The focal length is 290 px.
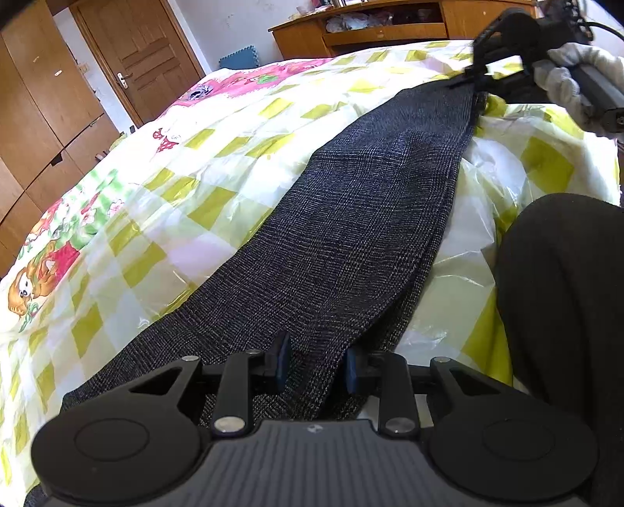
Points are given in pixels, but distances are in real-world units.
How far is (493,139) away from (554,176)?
0.244ft

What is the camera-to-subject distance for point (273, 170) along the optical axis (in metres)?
0.32

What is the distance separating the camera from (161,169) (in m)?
0.49

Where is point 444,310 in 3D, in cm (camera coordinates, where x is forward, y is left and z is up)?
(14.9, -7.3, -2.3)

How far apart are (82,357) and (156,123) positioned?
87.5cm

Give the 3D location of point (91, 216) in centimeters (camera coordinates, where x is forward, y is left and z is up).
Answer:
(47.6, 47.1, 11.1)

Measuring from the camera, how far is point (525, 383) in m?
0.12

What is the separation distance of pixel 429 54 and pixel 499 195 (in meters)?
0.48

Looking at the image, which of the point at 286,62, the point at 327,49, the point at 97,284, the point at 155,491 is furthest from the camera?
the point at 327,49

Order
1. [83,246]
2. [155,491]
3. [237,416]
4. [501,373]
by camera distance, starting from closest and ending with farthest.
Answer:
[155,491], [237,416], [501,373], [83,246]

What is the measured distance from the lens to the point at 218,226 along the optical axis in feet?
0.98

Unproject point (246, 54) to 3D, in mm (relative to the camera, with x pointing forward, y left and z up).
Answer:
(1959, 577, 1853)

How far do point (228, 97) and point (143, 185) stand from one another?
38.8cm

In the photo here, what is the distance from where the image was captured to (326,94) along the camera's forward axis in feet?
1.43

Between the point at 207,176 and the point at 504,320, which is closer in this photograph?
the point at 504,320

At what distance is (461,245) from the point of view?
0.17 metres

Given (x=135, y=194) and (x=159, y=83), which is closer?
(x=135, y=194)

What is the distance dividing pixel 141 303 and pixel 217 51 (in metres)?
2.96

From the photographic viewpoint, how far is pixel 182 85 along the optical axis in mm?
2298

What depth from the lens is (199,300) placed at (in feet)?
0.68

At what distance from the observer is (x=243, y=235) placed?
10.94 inches

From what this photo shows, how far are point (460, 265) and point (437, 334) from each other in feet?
0.16
